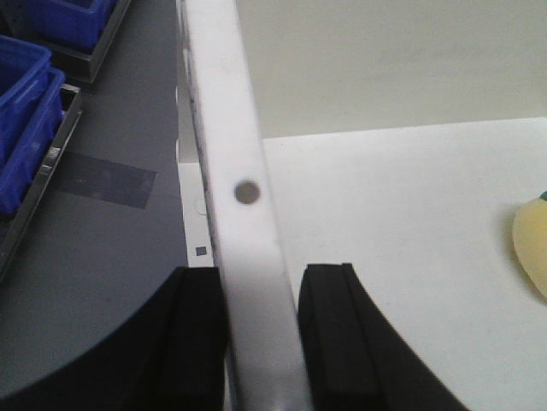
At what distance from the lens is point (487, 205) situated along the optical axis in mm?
408

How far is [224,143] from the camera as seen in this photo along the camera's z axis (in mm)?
100

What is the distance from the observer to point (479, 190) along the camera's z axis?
41.8 cm

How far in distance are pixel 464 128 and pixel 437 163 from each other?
3.41 inches

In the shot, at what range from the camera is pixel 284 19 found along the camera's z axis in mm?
246

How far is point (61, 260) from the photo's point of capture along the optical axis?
1.03m

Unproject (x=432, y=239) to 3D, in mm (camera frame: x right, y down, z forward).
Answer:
(147, 45, 364)

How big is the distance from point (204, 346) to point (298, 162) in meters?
0.32

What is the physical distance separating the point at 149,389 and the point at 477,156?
460 millimetres

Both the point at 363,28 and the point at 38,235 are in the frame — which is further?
the point at 38,235

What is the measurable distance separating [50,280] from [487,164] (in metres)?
0.96

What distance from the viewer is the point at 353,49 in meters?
0.28

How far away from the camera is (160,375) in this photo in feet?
0.24

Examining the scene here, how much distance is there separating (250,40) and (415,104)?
0.19m

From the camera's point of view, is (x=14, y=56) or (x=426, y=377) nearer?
(x=426, y=377)

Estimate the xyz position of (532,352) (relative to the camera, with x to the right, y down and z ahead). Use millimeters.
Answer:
(205, 126, 322)

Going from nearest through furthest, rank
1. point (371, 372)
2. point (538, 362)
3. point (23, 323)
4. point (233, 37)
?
point (371, 372)
point (233, 37)
point (538, 362)
point (23, 323)

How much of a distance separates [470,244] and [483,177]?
9.5 centimetres

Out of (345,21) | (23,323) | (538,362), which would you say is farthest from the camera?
(23,323)

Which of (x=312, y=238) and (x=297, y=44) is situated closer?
(x=297, y=44)

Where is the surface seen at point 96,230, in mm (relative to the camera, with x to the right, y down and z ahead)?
(-416, 111, 1068)

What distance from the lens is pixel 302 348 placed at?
0.09 m

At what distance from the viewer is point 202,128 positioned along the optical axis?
10.1cm
